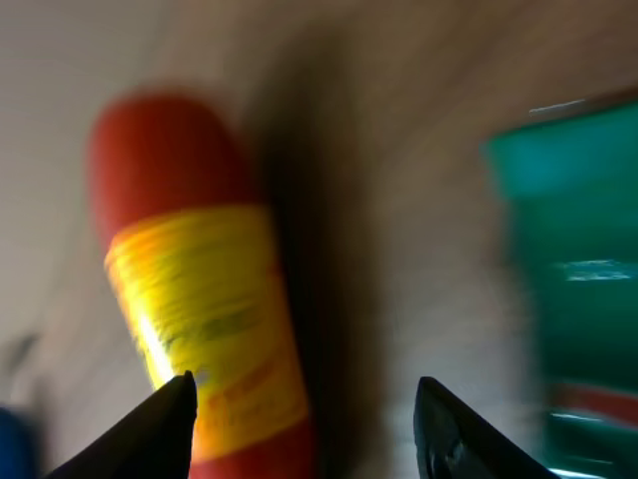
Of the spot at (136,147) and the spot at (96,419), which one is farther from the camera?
The spot at (96,419).
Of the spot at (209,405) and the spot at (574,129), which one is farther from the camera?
The spot at (209,405).
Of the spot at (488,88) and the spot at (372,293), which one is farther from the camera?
The spot at (372,293).
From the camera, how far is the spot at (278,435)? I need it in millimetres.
Roughly 136 millimetres.
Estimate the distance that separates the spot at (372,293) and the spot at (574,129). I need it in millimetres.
Roughly 73 millimetres.
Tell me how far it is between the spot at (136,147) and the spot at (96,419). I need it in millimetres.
Roughly 248 millimetres.
